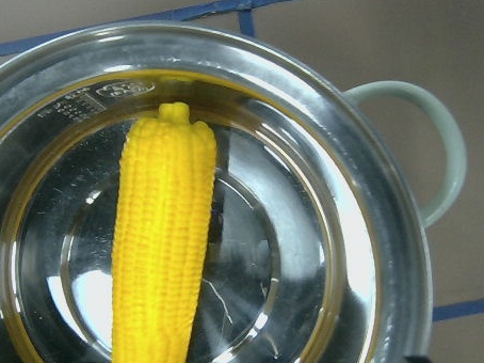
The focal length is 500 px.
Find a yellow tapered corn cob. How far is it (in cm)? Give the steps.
Position in the image: (167, 163)
Edge pixels: (112, 269), (201, 277)
Size in the image = √((201 - 112)² + (277 - 269)²) = 89 px
Real size ≈ 4.6 cm
Distance from the camera = focal length · real size / size in the image = 500 · 4.6 / 89 = 25.8 cm
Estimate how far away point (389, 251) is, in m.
0.218
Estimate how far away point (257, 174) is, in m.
0.296
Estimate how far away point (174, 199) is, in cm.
24.5
